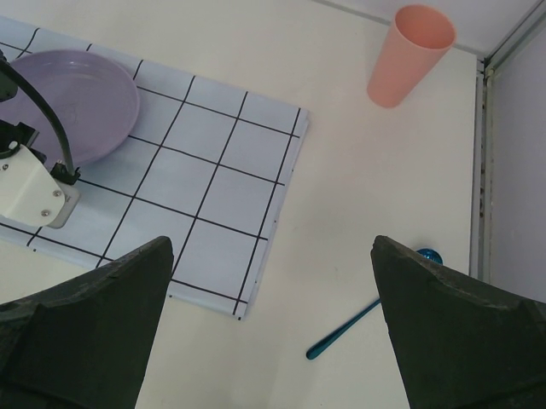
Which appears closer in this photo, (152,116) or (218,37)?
(152,116)

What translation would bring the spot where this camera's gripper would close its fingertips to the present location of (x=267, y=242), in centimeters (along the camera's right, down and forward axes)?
(-0.8, 3.1, 27.1)

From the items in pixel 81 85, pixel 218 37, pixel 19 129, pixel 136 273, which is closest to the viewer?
pixel 136 273

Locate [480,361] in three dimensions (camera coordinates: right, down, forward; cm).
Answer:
(4.5, 3.4, 7.2)

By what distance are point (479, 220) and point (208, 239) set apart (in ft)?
1.32

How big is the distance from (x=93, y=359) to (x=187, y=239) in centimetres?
33.1

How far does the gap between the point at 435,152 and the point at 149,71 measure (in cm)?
45.7

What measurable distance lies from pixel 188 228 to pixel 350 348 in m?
0.24

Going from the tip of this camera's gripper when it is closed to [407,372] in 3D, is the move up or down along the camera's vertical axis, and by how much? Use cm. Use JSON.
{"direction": "down", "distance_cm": 4.0}

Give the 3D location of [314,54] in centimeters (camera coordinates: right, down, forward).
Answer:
(6.6, -25.6, 56.4)

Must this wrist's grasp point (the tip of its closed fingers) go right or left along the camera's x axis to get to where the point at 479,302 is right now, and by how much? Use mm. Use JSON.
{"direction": "right", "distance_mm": 49}

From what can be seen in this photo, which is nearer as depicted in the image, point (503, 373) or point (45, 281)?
point (503, 373)

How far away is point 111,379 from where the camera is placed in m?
0.09

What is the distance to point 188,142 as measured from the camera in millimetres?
462

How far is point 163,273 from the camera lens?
0.14 meters

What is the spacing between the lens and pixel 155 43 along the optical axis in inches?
20.69

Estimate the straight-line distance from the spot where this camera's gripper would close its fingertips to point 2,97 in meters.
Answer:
0.23

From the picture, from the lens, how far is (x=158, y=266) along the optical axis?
0.13m

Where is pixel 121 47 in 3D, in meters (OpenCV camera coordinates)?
(-0.239, -0.244, 0.512)

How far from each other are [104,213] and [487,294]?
1.369ft

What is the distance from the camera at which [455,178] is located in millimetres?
503

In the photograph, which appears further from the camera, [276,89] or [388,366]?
[276,89]

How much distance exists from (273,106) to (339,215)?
195 mm

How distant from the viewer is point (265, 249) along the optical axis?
417 mm

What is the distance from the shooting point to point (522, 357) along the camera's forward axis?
6.0cm

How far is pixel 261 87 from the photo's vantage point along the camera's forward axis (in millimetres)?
519

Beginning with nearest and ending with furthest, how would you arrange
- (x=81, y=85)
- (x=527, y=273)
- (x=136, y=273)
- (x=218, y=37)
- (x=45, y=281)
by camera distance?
(x=136, y=273), (x=45, y=281), (x=527, y=273), (x=81, y=85), (x=218, y=37)
